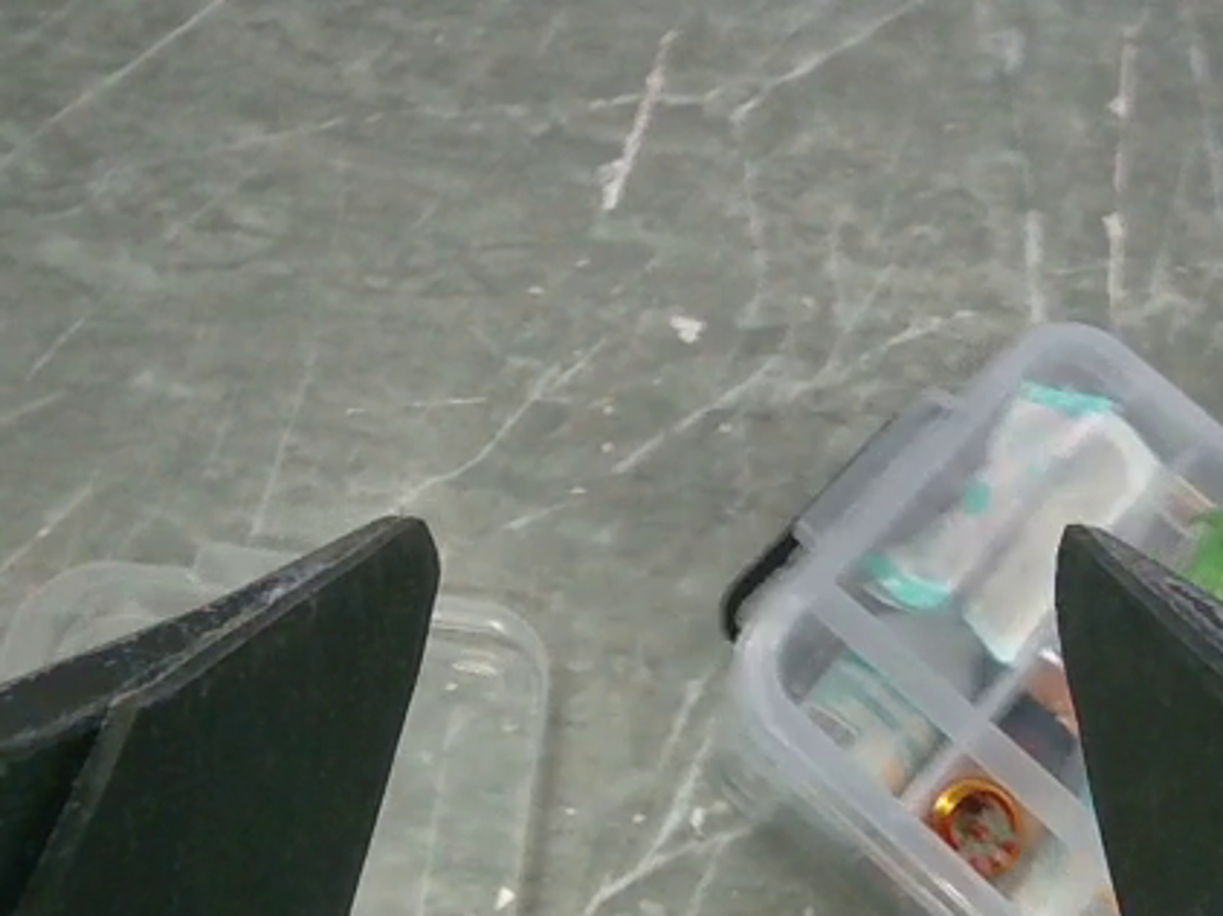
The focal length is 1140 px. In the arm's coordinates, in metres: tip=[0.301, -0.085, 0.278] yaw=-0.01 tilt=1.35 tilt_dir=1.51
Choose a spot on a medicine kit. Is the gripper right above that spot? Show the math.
Medicine kit: pixel (899, 726)
Going straight down, the gripper lands at: (636, 822)
Gap right in the picture ≈ 0.058 m
Gap up in the picture ≈ 0.011 m
Picture right, in the arm's axes = (cos(yaw), sin(yaw)) = (cos(-0.01), sin(-0.01)) = (1.000, -0.010)
Picture up, in the arm's axes = (-sin(yaw), cos(yaw)) = (0.010, 1.000)
Move = gap right × picture right + gap up × picture up = 0.058 × (1.000, -0.010) + 0.011 × (0.010, 1.000) = (0.058, 0.010) m
Target = tip + move = (0.301, -0.085) + (0.058, 0.010) = (0.359, -0.075) m
Distance to move = √(0.058² + 0.010²) = 0.059 m
Lined up (within 0.02 m)? 0.059 ≥ 0.02, so no
